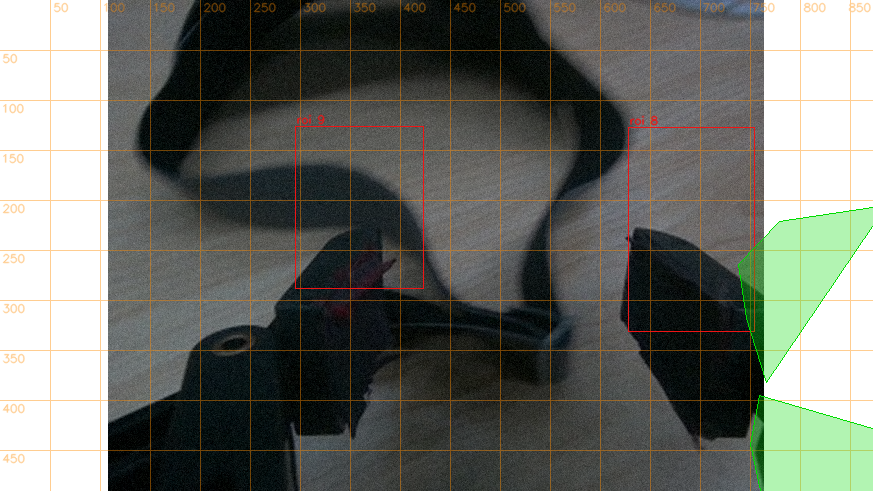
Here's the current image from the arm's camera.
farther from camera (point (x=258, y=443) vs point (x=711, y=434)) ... point (x=711, y=434)
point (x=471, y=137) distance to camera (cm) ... 18.4
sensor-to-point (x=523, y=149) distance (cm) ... 17.8
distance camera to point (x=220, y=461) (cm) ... 5.1
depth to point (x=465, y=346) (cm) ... 12.8
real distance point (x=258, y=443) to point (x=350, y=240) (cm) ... 4.8
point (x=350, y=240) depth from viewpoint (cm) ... 9.4
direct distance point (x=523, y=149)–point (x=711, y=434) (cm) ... 12.7
